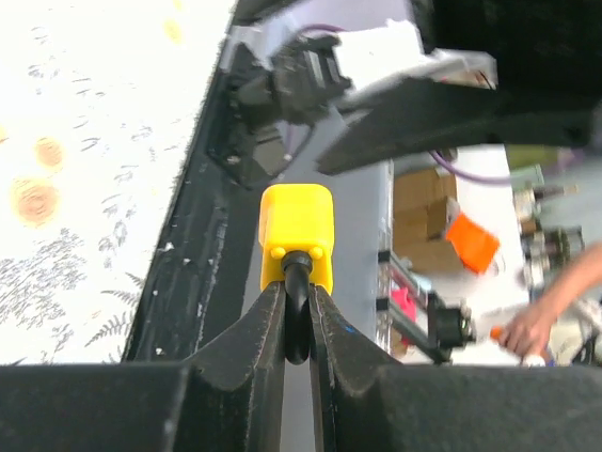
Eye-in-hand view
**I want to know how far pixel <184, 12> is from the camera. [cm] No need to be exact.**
Roughly 49 centimetres.

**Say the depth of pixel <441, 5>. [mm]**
I'd estimate 199 millimetres.

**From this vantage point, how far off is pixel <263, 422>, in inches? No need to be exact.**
Looks like 3 inches.

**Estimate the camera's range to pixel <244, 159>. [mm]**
About 527 millimetres from the camera.

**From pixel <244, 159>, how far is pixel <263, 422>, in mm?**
Approximately 477 millimetres.

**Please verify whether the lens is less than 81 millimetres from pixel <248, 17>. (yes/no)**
no

